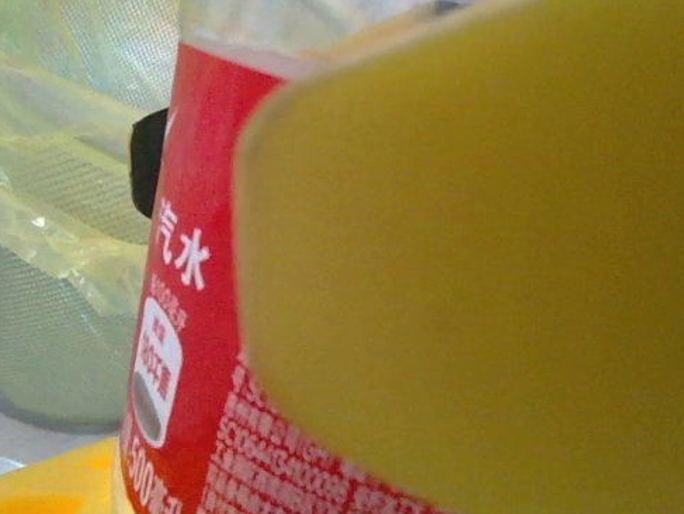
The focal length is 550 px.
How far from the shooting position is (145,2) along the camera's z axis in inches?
14.91

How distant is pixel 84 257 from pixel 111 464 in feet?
0.558

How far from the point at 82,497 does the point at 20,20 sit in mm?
351

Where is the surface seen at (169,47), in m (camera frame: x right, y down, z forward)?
(-0.131, -0.160, 0.408)

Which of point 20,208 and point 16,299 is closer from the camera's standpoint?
point 20,208

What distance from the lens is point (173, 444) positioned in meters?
0.059

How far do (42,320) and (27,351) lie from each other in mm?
41

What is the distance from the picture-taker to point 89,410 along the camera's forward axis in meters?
0.357

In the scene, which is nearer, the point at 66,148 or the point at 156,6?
the point at 66,148

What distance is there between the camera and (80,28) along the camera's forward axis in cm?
36.4

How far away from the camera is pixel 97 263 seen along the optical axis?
0.730ft

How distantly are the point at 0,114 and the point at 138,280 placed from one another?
0.271 ft

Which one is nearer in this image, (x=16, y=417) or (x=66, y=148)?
(x=66, y=148)

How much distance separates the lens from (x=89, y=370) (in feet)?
1.036

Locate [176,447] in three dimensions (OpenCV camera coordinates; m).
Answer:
(-0.018, 0.020, 0.058)

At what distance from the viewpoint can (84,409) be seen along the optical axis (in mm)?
354

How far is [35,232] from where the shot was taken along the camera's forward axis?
0.699 feet

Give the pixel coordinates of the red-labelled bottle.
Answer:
[198,372]
